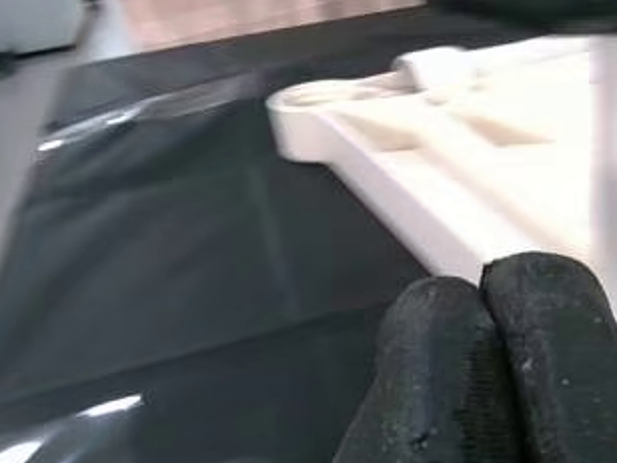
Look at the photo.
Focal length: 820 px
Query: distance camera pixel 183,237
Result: 44.2 cm
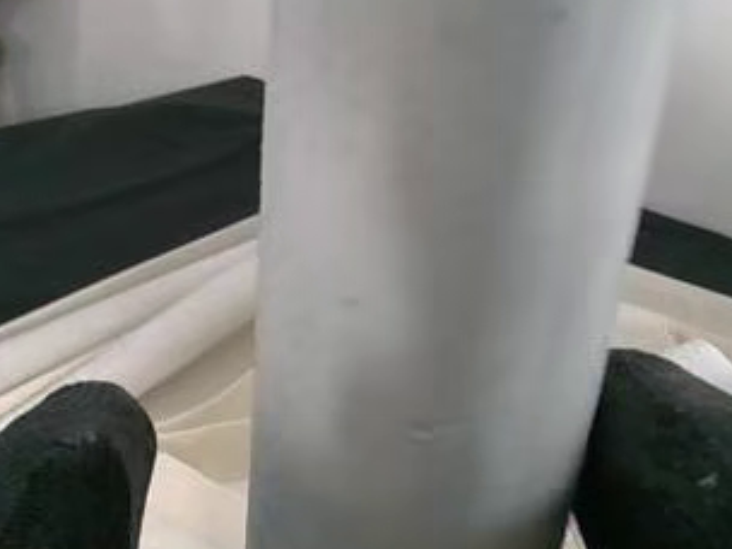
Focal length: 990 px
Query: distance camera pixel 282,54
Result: 7.1 cm
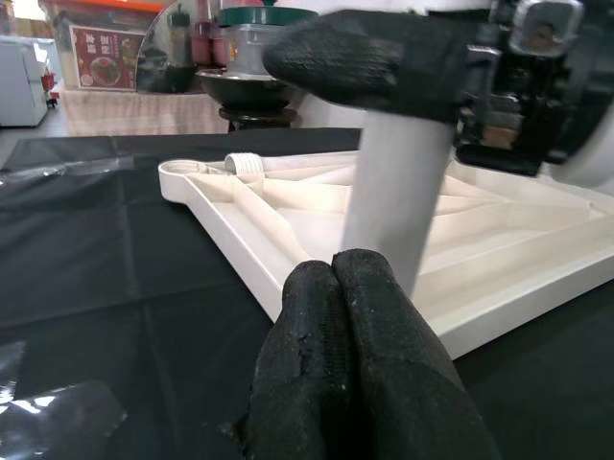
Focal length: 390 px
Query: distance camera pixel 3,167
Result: 50.9 cm
